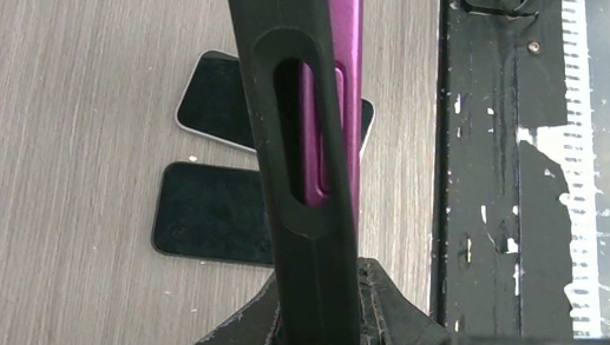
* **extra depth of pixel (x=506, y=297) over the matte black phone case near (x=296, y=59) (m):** 0.320
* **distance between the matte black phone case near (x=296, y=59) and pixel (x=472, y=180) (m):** 0.372
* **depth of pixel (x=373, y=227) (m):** 0.394
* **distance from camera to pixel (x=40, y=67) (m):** 0.415
